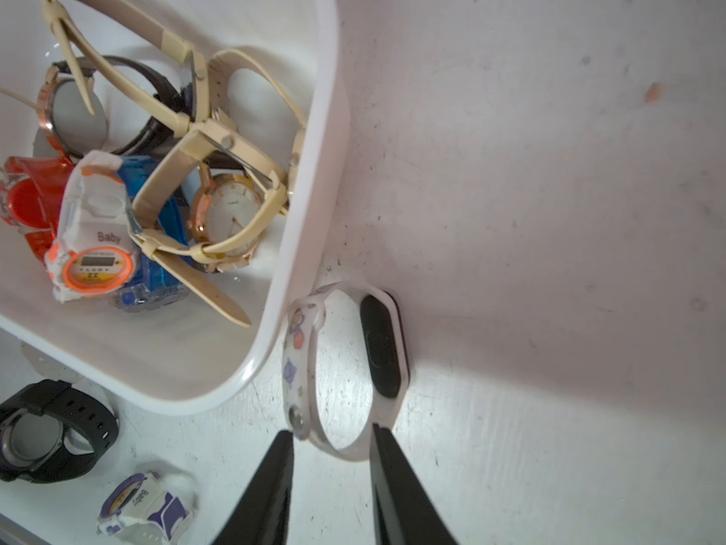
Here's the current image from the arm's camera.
Relative to the gripper, the black watch at pixel <22, 441> is on the left.
In camera coordinates, the black watch at pixel <22, 441> has a depth of 20.2 cm.
